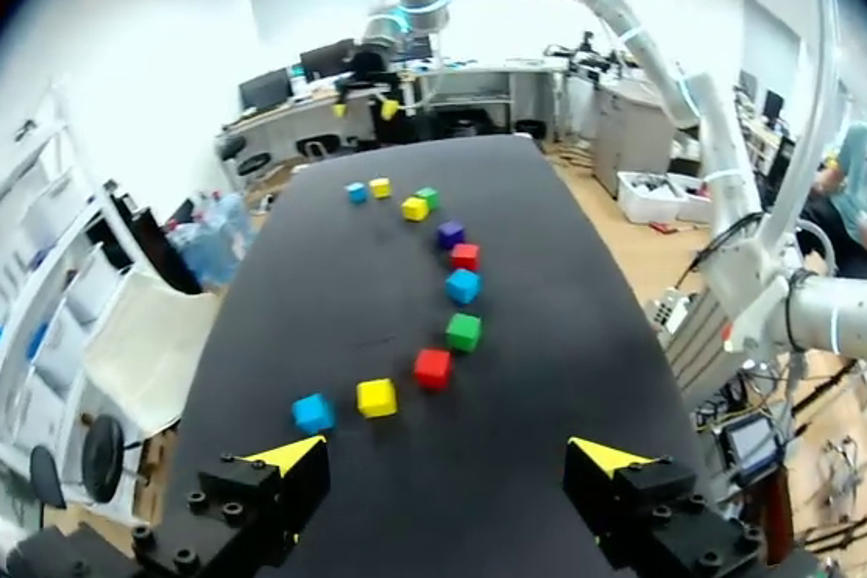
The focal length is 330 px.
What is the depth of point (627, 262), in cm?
155.2
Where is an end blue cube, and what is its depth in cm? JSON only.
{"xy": [314, 412], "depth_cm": 32.9}
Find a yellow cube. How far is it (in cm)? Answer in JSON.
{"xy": [376, 398], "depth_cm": 33.4}
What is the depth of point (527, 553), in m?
0.243
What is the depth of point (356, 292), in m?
0.478
